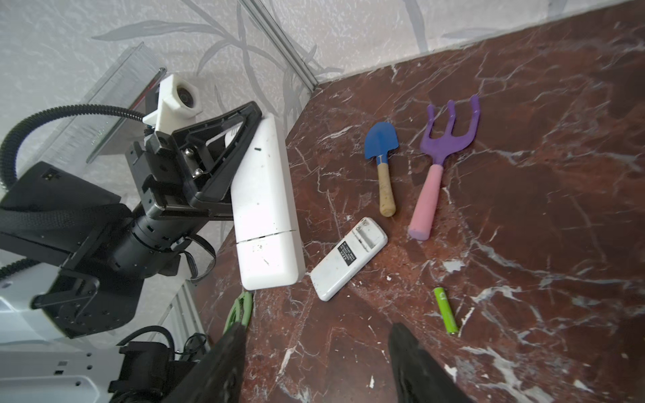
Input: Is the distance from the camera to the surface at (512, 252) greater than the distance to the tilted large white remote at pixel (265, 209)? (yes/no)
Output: Yes.
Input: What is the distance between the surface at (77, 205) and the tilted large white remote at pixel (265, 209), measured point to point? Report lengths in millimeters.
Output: About 157 millimeters.
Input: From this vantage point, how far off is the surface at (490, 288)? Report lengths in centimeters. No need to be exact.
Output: About 24 centimeters.
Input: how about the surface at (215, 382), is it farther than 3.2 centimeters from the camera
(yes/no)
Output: Yes.
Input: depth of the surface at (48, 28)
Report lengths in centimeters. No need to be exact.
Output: About 44 centimeters.
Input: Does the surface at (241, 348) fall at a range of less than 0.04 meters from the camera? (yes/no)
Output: No.
